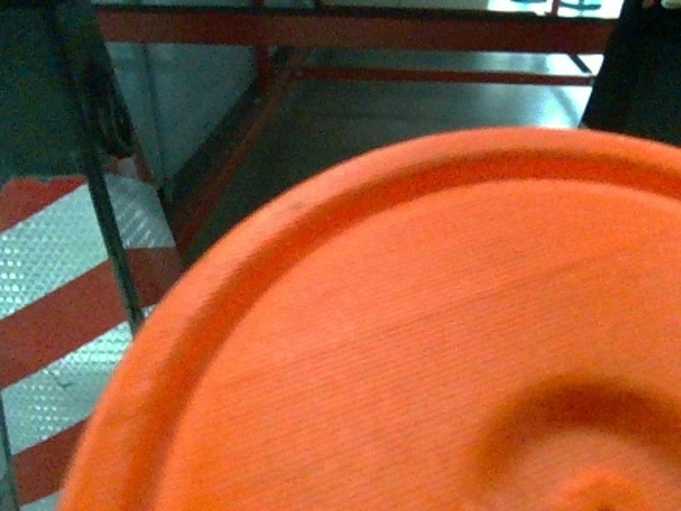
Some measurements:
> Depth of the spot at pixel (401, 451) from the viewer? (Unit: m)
About 0.066 m from the camera.
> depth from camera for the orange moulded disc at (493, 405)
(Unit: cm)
Depth: 6.7 cm.
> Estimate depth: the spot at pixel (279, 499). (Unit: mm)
Somewhere near 65 mm.
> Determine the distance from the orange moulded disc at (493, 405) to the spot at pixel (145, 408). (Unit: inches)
I'd say 1.5 in.
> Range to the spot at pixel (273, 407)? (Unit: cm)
Around 7.0 cm.
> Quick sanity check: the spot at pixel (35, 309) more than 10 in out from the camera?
Yes.
